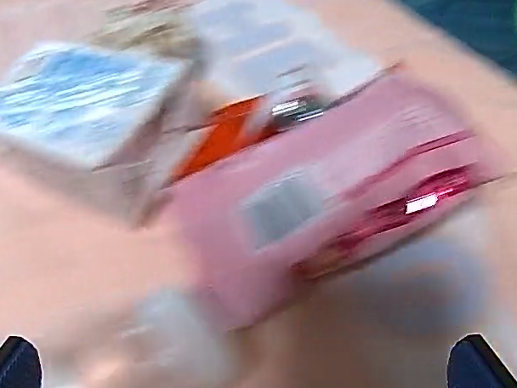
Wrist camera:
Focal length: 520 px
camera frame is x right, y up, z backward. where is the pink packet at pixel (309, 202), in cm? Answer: (2.5, -0.2, -18.1)
